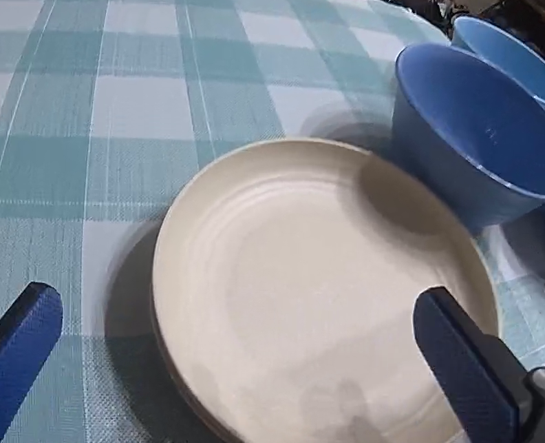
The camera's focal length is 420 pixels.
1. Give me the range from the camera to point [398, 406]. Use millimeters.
209 millimeters
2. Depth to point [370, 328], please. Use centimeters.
24.0 centimeters
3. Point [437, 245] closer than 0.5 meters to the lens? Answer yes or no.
yes
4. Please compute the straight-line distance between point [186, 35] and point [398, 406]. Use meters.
0.381 meters
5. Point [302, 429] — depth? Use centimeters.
19.1 centimeters
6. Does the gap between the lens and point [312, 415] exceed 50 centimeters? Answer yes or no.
no
